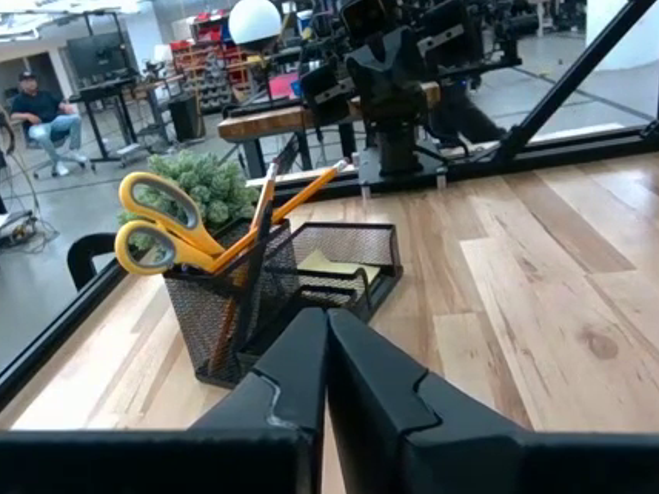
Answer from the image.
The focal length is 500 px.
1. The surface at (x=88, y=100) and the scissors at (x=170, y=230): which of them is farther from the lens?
When the surface at (x=88, y=100) and the scissors at (x=170, y=230) are compared by camera distance, the farther is the surface at (x=88, y=100).
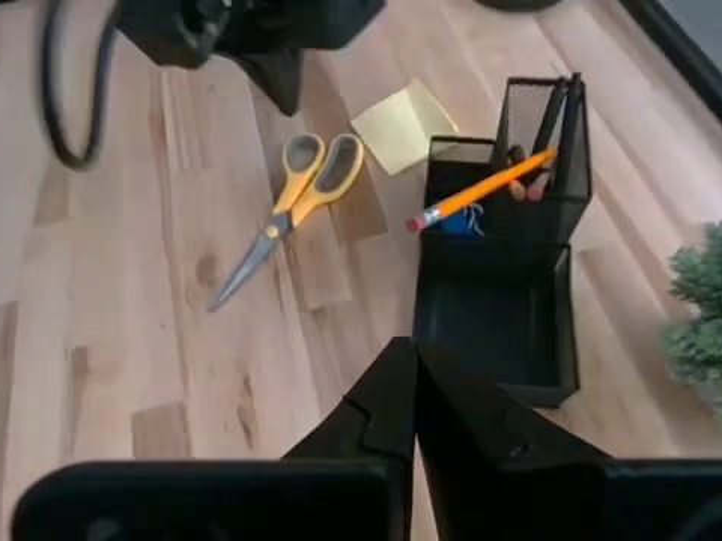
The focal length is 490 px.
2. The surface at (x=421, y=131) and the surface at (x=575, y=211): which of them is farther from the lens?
When the surface at (x=421, y=131) and the surface at (x=575, y=211) are compared by camera distance, the farther is the surface at (x=421, y=131).
